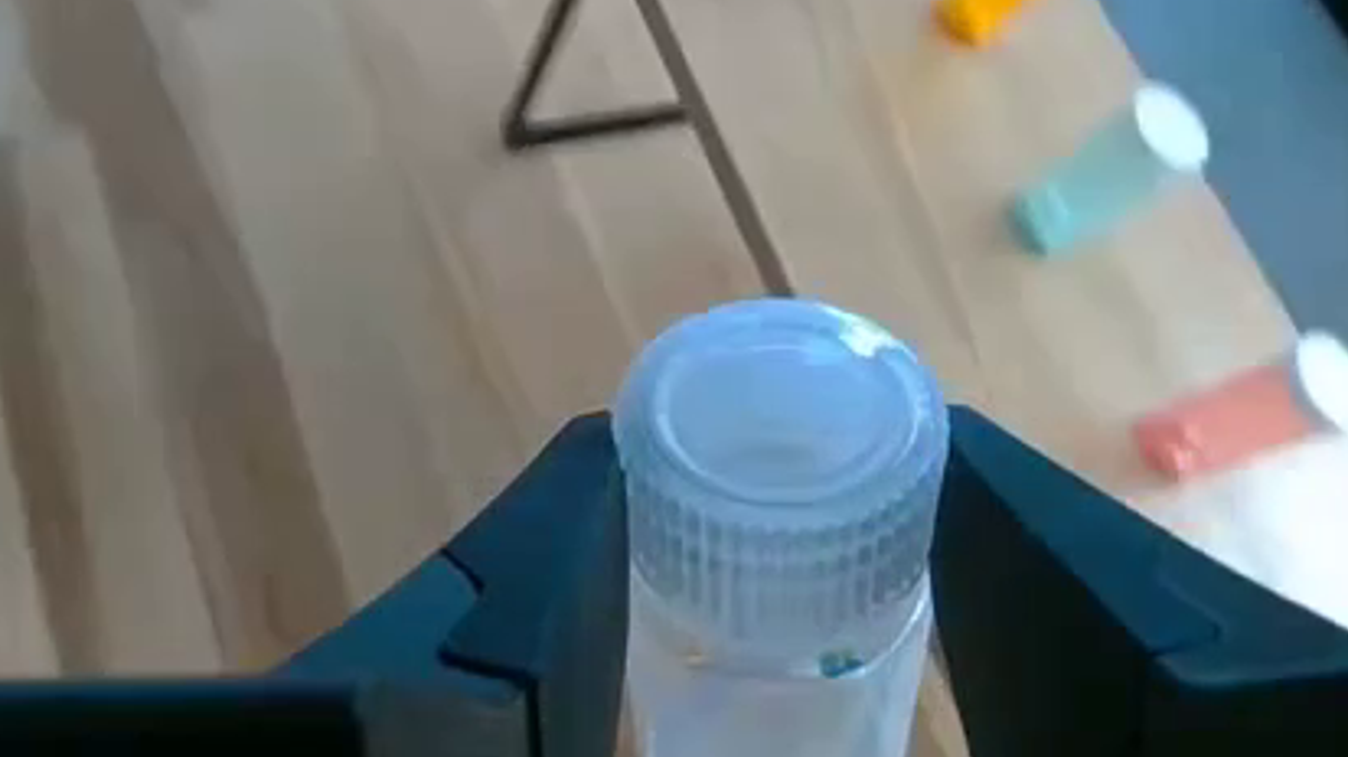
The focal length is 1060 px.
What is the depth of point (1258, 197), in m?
2.121
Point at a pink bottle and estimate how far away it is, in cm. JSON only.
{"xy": [1297, 399], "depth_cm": 27.9}
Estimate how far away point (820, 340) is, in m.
0.108
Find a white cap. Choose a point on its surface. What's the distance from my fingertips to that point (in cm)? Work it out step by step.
Where the fingertips would meet: at (781, 458), depth ≈ 10.9 cm
White cap: at (781, 409), depth ≈ 10.2 cm
Forward = object depth - fingertip depth = 10.2 - 10.9 = -0.7 cm
Right of the fingertips ≈ -0.1 cm
Down from the fingertips ≈ -0.6 cm
Distance = sqrt(forward^2 + right^2 + down^2) = sqrt((-0.7)^2 + (-0.1)^2 + (-0.6)^2) = 0.9 cm
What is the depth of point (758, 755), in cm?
11.8
